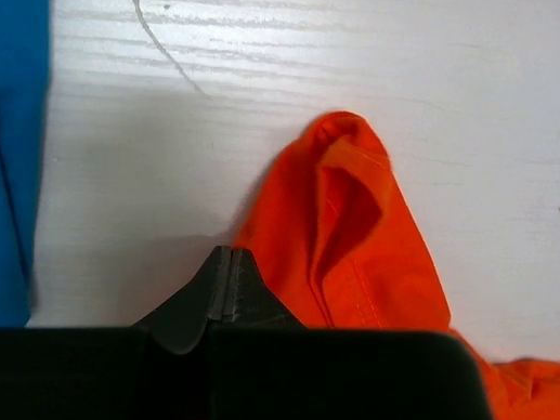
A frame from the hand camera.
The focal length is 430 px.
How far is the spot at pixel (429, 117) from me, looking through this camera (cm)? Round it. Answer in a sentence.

The estimated depth of the spot at pixel (429, 117) from the camera is 17 cm.

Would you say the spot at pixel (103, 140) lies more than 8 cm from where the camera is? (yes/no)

Yes

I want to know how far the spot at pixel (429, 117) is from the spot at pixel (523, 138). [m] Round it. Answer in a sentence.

The segment joining the spot at pixel (429, 117) and the spot at pixel (523, 138) has a length of 0.05 m.

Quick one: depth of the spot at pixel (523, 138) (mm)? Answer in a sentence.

In camera coordinates, the spot at pixel (523, 138) has a depth of 187 mm.

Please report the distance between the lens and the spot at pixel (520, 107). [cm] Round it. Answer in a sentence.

The camera is separated from the spot at pixel (520, 107) by 18 cm.

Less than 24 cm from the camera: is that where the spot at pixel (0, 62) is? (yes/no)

Yes

